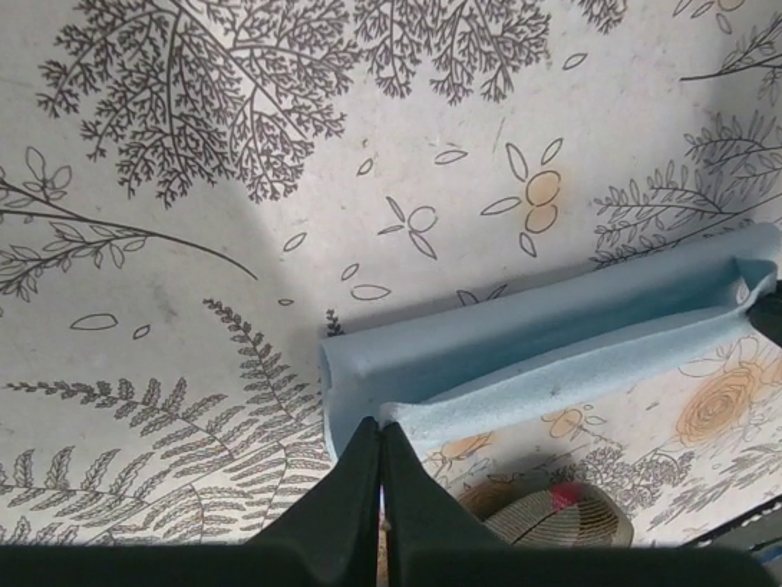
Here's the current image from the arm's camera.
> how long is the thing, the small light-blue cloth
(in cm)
12.7 centimetres
